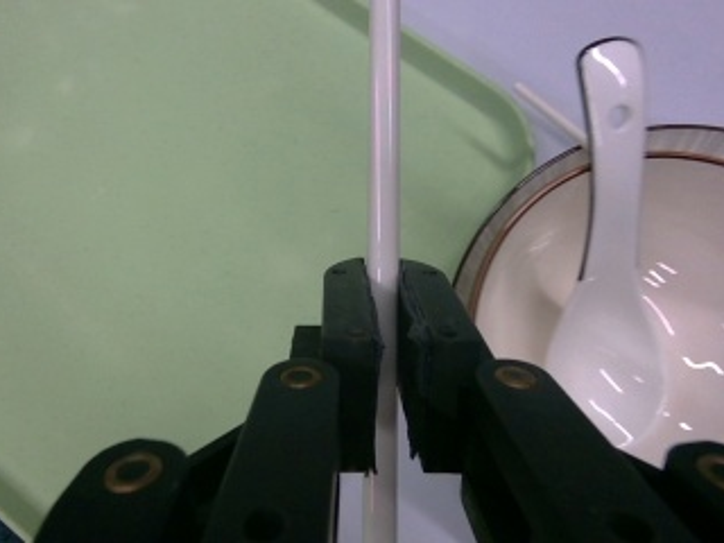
Prompt: Find the depth of the point at (453, 240). Measure in cm.
Response: 21.1 cm.

Prompt: Give me the depth of the point at (62, 23). Measure in cm.
Response: 23.1 cm.

Prompt: Give me the depth of the point at (487, 109). Measure in cm.
Response: 21.6 cm.

Prompt: Depth estimate for the point at (107, 166), please. Measure in cm.
Response: 22.0 cm.

Prompt: Checking: how far is the point at (704, 197) from my camera right now (cm)?
Response: 15.5 cm.

